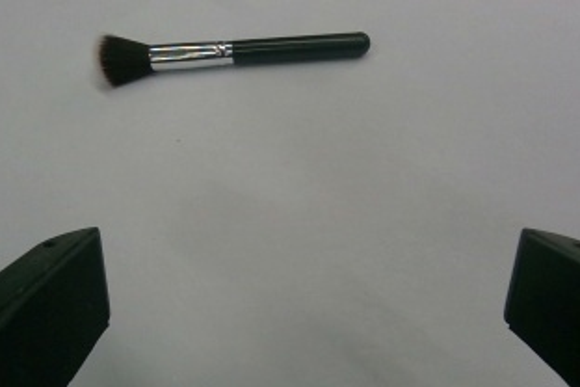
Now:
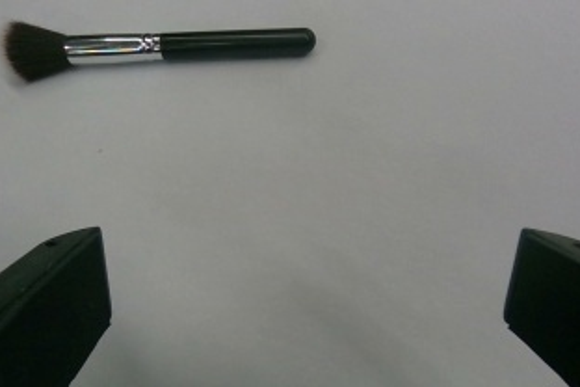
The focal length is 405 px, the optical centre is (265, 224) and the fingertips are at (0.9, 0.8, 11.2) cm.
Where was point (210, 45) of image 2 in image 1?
[276, 49]
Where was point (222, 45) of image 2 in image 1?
[286, 49]
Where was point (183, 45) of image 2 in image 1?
[252, 50]
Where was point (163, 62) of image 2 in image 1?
[233, 66]
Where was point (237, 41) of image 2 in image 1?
[299, 45]
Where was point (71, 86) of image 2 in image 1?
[150, 90]
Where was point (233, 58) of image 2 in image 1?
[295, 61]
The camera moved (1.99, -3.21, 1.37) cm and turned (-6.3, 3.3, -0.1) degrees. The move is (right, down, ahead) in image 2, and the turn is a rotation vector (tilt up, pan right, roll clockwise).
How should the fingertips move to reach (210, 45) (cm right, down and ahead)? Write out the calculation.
Same point in image 1: (276, 49)
Lens distortion: small
Without the rotation = (276, 49) rotated by (6.3, -3.3, 0.1) degrees = (253, -7)
Shift in y = -7 - 45 = -52 px
Pixels from centre = -7 - 224 = -231 px
Depth = (focal length × move down - pixels from centre × move ahead) / shift = (405 × (-3.21) - (-231) × 1.37) / (-52) = (-1300.05 - (-316.47)) / (-52) = -983.58 / (-52) = 18.9 cm
Right of the camera = (x - centre x) × depth / focal length = (210 - 265) × 18.9 / 405 = -2.6 cm
Down from the camera = (y - centre y) × depth / focal length = (45 - 224) × 18.9 / 405 = -8.4 cm
Offset = (right, down, depth) - fingertips = (-2.6, -8.4, 18.9) - (0.9, 0.8, 11.2) = (-3.5, -9.2, 7.7) cm
Is that point where the fingertips would close? no
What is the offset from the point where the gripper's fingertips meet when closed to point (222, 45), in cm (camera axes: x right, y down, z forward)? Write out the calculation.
Same point in image 1: (286, 49)
Lens distortion: small
Without the rotation = (286, 49) rotated by (6.3, -3.3, 0.1) degrees = (264, -6)
Shift in y = -6 - 45 = -51 px
Pixels from centre = -6 - 224 = -230 px
Depth = (focal length × move down - pixels from centre × move ahead) / shift = (405 × (-3.21) - (-230) × 1.37) / (-51) = (-1300.05 - (-315.1)) / (-51) = -984.95 / (-51) = 19.3 cm
Right of the camera = (x - centre x) × depth / focal length = (222 - 265) × 19.3 / 405 = -2.0 cm
Down from the camera = (y - centre y) × depth / focal length = (45 - 224) × 19.3 / 405 = -8.5 cm
Offset = (right, down, depth) - fingertips = (-2.0, -8.5, 19.3) - (0.9, 0.8, 11.2) = (-2.9, -9.3, 8.1) cm
Is that point where the fingertips would close? no
